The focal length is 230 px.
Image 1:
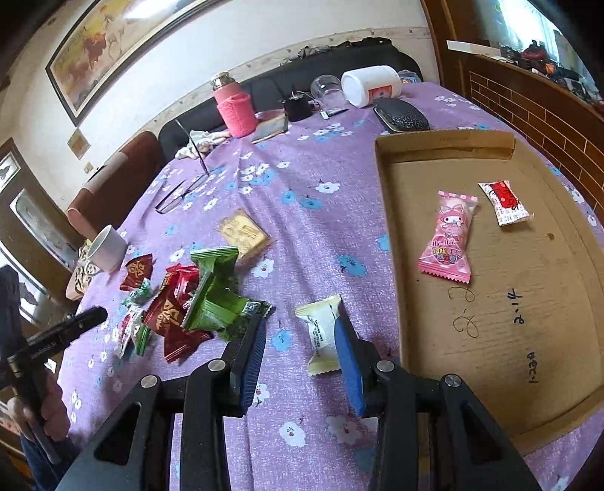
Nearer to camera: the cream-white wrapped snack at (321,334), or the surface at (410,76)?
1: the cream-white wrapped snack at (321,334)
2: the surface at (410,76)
1
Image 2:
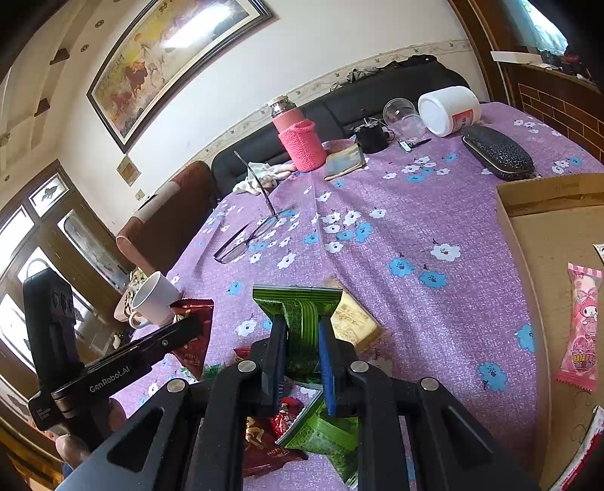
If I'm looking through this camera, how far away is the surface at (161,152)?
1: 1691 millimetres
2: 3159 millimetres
1
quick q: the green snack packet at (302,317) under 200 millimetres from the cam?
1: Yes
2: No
1
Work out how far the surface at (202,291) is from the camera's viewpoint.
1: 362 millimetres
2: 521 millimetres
1
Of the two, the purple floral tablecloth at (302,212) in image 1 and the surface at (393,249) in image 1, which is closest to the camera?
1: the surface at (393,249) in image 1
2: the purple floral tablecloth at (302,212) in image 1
1
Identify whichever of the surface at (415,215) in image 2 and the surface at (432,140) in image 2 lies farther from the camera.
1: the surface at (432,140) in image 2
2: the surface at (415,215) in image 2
1
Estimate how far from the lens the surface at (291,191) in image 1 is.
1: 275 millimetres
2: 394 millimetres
1
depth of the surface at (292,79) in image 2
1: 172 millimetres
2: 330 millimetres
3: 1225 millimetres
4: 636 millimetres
3
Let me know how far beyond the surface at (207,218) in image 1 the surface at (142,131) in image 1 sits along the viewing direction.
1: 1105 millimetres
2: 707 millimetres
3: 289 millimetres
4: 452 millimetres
1
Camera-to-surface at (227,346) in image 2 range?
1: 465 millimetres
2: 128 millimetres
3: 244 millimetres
3
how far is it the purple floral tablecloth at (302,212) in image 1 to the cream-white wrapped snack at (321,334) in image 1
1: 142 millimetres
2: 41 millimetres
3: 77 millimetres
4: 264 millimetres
1
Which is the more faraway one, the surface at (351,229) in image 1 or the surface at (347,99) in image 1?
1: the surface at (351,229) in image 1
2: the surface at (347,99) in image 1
2
